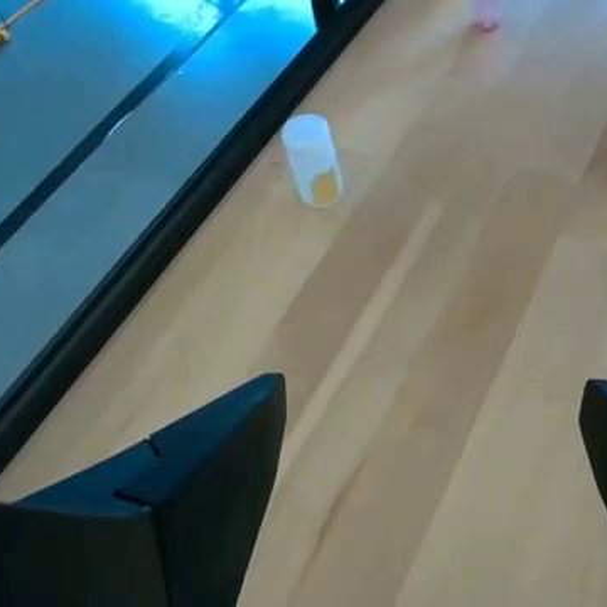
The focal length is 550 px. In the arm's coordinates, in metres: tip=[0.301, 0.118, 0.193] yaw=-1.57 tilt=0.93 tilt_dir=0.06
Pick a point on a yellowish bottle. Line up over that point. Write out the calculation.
Yellowish bottle: pixel (311, 161)
Going straight down, the gripper lands at: (437, 564)
Error right in the picture ≈ -0.073 m
Error up in the picture ≈ 0.243 m
Picture right, in the arm's axes = (cos(yaw), sin(yaw)) = (cos(-1.57), sin(-1.57)) = (0.001, -1.000)
Picture up, in the arm's axes = (-sin(yaw), cos(yaw)) = (1.000, 0.001)
Move = error right · picture right + error up · picture up = -0.073 · (0.001, -1.000) + 0.243 · (1.000, 0.001) = (0.243, 0.073) m
Target = tip + move = (0.301, 0.118) + (0.243, 0.073) = (0.544, 0.191) m
Distance to move = √(0.243² + 0.073²) = 0.254 m
Already lined up (within 0.02 m)? 0.254 ≥ 0.02, so no
